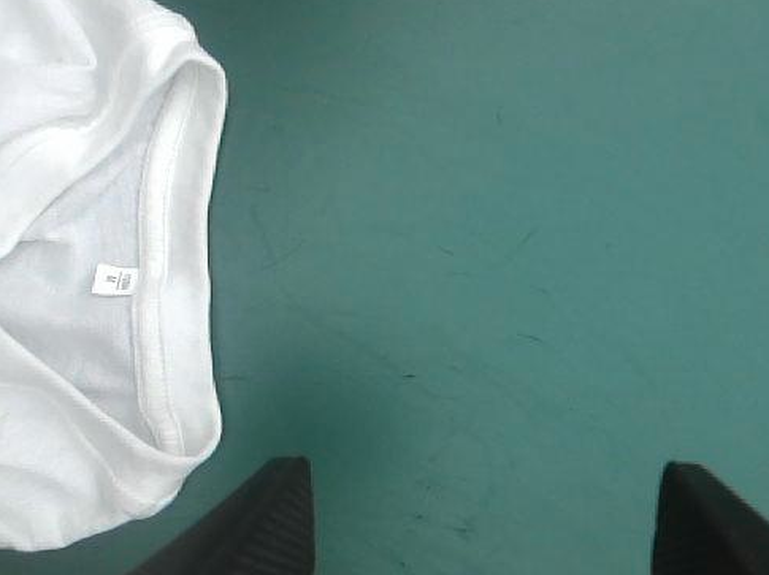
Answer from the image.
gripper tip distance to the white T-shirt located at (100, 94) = 256 mm
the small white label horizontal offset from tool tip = left 139 mm
